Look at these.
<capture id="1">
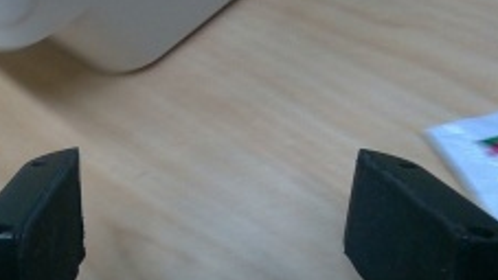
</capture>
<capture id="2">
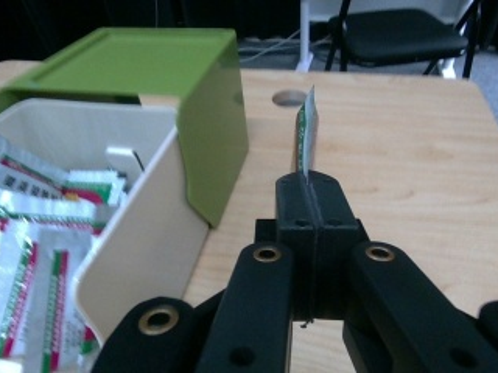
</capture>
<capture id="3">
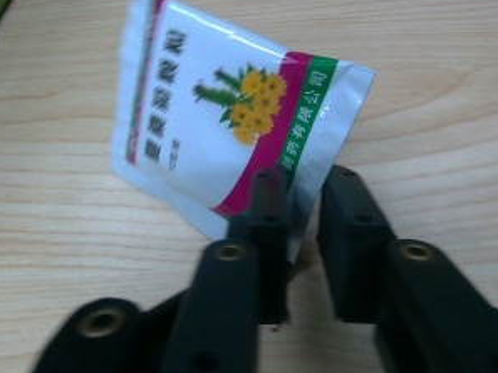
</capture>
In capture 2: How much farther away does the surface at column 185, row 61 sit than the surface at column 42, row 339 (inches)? The camera's distance to the surface at column 185, row 61 is greater than its distance to the surface at column 42, row 339 by 3.7 inches.
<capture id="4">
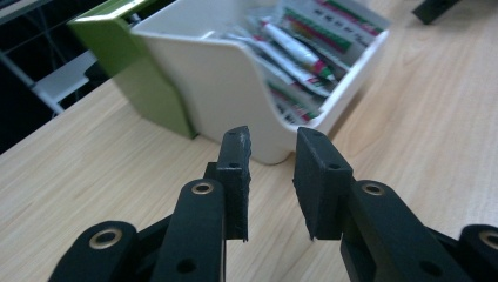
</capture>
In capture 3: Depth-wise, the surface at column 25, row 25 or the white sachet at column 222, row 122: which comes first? Checking the surface at column 25, row 25 against the white sachet at column 222, row 122, the one with less depth is the white sachet at column 222, row 122.
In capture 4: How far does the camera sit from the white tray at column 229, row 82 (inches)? The range from the camera to the white tray at column 229, row 82 is 6.1 inches.
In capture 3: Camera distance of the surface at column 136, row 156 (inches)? The depth of the surface at column 136, row 156 is 5.5 inches.
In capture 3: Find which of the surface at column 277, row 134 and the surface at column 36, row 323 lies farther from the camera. Between the surface at column 277, row 134 and the surface at column 36, row 323, the one lying at greater depth is the surface at column 36, row 323.
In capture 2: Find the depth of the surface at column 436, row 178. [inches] Looking through the camera, the surface at column 436, row 178 is about 12.5 inches away.
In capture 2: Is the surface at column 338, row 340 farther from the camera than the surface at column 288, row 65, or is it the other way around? Between the surface at column 338, row 340 and the surface at column 288, row 65, the one lying at greater depth is the surface at column 288, row 65.
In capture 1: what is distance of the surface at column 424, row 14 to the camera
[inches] The camera is separated from the surface at column 424, row 14 by 7.7 inches.
